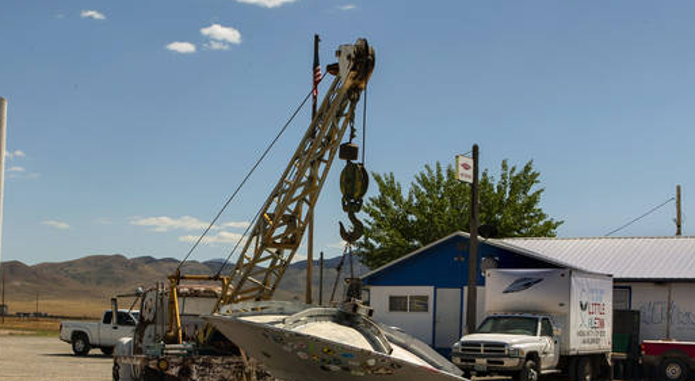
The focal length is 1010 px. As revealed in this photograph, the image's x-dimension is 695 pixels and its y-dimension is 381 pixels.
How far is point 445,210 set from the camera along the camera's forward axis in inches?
1909

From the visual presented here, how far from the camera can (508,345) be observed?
23.4 metres

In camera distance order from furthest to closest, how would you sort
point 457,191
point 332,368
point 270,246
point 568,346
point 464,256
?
point 457,191, point 464,256, point 568,346, point 270,246, point 332,368

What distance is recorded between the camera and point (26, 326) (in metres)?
67.3

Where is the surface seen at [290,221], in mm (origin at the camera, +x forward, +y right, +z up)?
(18021, -1017, -560)

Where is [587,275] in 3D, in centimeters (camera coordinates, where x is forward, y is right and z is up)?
(2651, 625, -223)

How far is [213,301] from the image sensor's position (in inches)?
613

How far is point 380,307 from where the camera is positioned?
1354 inches

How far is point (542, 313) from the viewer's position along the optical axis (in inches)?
1010

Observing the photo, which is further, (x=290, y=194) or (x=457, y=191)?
(x=457, y=191)

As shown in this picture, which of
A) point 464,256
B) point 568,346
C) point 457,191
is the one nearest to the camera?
point 568,346

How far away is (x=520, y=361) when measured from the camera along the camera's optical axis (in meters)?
23.4

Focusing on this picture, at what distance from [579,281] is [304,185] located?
1065 cm

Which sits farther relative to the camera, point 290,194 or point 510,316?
point 510,316

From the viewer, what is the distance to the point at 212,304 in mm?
15568

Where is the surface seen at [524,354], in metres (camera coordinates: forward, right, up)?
(23.56, 4.13, -3.82)

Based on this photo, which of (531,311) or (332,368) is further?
(531,311)

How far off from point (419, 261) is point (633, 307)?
279 inches

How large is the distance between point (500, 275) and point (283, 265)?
33.3ft

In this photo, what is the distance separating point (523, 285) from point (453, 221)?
22180 millimetres

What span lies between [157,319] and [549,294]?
13.8 meters

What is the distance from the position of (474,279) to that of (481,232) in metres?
14.3

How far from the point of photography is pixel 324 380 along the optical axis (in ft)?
34.2
